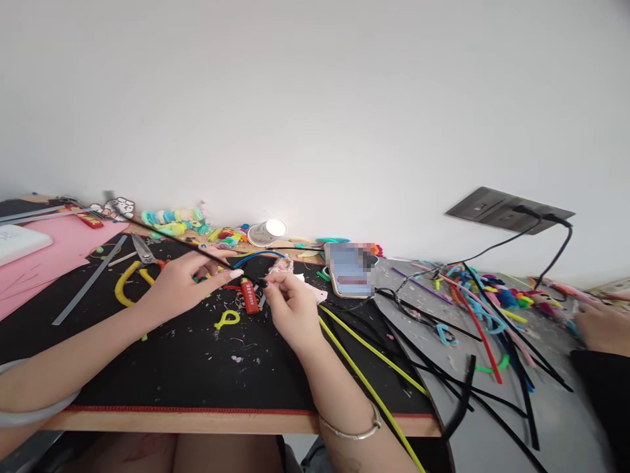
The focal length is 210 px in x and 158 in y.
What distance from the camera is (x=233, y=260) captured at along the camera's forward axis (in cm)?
38.7

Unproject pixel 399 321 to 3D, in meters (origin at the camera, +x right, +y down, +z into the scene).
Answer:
(0.148, 0.207, 0.415)

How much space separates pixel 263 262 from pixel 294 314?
0.634ft

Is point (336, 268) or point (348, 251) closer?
point (336, 268)

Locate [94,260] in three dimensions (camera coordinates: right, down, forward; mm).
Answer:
(-342, 50, 261)

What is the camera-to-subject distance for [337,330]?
13.45 inches

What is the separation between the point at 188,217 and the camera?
0.38 m

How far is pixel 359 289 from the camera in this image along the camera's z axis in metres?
0.41

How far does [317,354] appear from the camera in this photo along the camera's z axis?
0.24m

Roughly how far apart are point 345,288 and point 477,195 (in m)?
0.36

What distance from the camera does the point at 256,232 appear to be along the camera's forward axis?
16.24 inches

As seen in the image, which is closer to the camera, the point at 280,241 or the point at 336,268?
the point at 336,268

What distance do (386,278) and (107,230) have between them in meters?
0.60

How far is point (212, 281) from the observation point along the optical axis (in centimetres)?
21.8

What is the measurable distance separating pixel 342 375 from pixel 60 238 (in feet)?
1.58

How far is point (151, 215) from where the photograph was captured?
35.6cm

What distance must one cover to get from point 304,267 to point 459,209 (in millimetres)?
369

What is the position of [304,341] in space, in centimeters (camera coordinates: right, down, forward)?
(-1.3, 15.9, 23.8)

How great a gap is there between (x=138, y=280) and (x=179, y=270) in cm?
13.8

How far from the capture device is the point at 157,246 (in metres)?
0.33
